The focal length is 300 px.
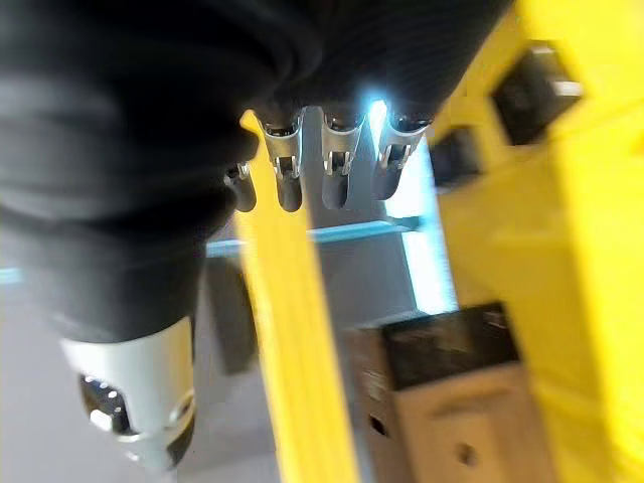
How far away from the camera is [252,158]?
69 mm

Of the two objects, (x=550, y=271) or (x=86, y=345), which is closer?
(x=86, y=345)

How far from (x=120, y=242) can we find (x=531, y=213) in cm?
52.1

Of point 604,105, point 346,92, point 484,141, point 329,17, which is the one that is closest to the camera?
point 329,17

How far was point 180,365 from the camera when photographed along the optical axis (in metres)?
0.081

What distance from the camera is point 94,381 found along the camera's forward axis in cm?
7.3

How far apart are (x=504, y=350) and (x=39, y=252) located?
0.600 m

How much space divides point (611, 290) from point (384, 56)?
460mm

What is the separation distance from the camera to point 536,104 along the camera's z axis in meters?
0.410

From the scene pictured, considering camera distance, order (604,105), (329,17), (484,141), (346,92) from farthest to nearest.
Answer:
1. (484,141)
2. (604,105)
3. (346,92)
4. (329,17)

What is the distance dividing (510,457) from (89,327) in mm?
644

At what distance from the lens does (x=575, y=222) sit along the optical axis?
0.386m

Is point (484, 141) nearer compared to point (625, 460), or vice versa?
point (625, 460)

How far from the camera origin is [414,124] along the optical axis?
0.107 meters

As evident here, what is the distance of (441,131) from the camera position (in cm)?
57.5

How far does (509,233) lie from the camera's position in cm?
47.4

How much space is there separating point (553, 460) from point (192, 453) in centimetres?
88.2

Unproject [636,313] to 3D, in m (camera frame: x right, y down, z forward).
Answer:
(0.369, 0.069, 0.340)

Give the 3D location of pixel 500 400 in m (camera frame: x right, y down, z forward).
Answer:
(0.310, 0.245, 0.503)

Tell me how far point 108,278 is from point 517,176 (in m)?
0.533

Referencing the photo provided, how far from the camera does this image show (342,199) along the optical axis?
0.180 meters

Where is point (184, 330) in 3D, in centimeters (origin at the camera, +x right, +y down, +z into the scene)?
(-3.3, 2.0, 7.7)

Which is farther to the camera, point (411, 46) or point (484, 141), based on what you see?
point (484, 141)
